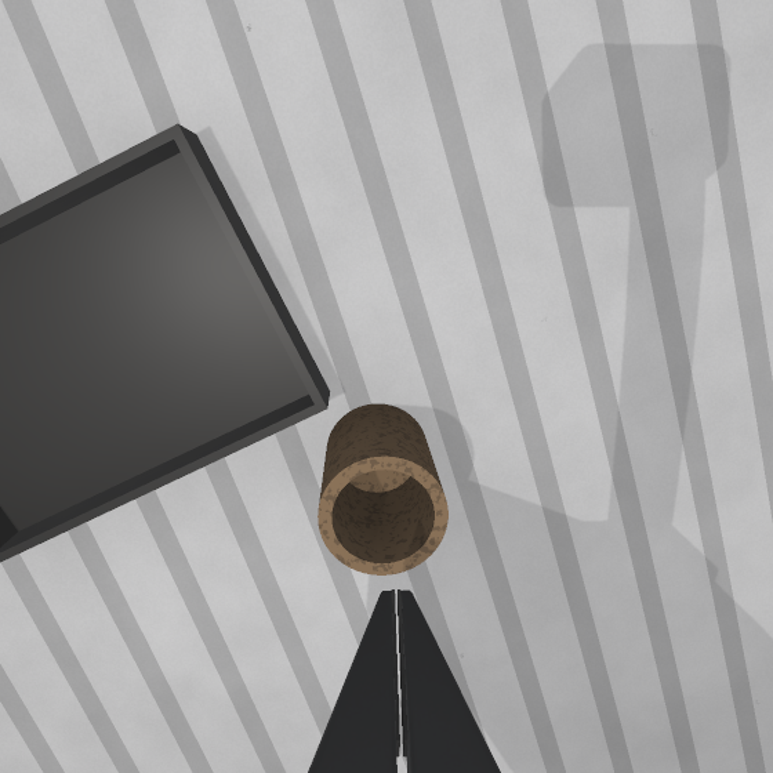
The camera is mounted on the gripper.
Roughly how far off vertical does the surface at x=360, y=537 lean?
0°
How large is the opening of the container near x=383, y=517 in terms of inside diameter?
0.028 meters
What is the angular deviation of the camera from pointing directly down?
15°
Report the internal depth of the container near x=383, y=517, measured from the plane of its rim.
0.046 meters
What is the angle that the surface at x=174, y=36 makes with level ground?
0°
